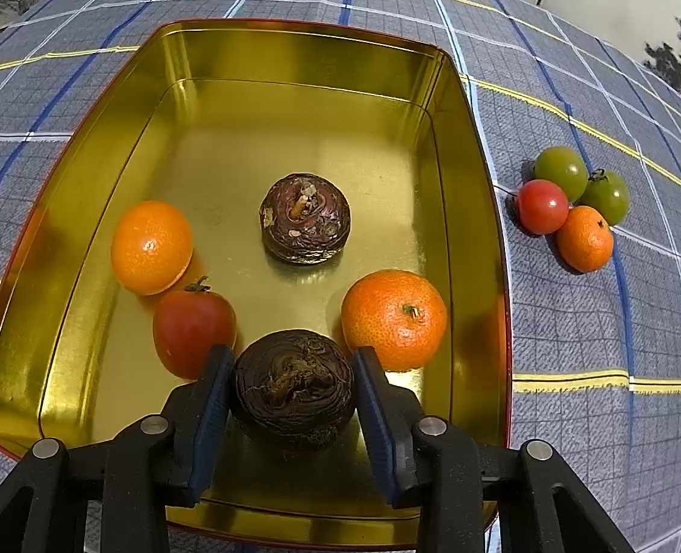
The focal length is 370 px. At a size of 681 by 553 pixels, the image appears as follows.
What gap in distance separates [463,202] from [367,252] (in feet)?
0.167

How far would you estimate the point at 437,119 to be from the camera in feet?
0.671

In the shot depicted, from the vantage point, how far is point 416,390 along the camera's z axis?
0.149 m

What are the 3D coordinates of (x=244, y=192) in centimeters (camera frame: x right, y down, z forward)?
(-4.7, -4.2, 17.8)

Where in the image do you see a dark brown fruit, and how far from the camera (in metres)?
(294, 387), 0.096 metres

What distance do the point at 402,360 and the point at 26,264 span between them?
0.145m

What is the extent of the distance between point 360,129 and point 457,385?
0.492 feet

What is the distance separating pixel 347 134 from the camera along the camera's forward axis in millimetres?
204

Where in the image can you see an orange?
(393, 319)

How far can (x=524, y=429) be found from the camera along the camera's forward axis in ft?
0.482

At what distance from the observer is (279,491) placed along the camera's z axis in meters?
0.124

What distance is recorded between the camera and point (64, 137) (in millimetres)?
180

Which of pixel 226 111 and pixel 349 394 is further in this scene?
pixel 226 111

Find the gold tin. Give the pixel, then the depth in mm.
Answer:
[290, 56], 195 mm

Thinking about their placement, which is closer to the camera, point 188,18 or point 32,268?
point 32,268

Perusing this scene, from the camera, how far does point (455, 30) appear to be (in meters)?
0.296

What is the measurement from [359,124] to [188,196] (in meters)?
0.108

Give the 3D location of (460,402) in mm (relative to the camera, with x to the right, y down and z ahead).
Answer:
(49, 50, 138)

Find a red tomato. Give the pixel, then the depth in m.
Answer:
(193, 327), 0.119 m

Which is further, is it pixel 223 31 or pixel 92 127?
pixel 223 31

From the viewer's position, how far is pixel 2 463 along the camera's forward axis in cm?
9.9
